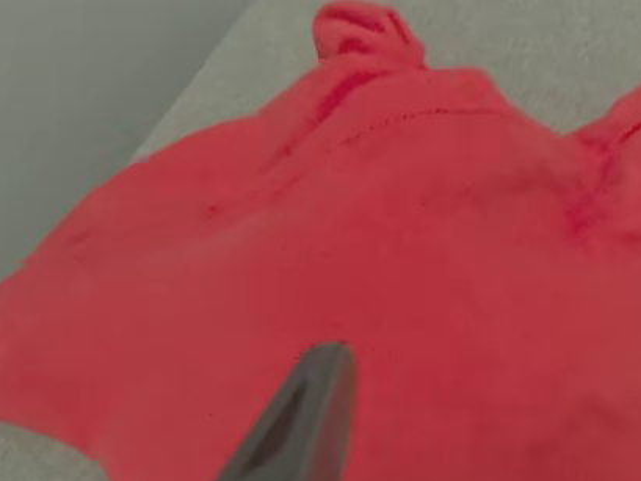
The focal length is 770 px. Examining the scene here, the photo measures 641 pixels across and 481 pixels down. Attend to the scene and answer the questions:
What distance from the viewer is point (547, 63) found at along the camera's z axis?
31.5 cm

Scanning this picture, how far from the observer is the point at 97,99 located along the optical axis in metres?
0.551

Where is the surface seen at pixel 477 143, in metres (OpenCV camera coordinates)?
(0.049, -0.032, 0.247)

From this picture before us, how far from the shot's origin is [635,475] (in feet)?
0.582

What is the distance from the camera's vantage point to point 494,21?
339mm

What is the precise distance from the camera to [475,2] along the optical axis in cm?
35.2

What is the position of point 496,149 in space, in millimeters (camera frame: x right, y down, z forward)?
(55, -30, 245)

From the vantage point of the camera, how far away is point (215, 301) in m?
0.250

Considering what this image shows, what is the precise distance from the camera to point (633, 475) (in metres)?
0.178

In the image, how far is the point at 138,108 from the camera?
1.909 ft

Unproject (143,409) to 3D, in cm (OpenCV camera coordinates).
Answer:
(-5.0, 5.0, 24.4)

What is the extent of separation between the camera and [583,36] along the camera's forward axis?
0.322 meters
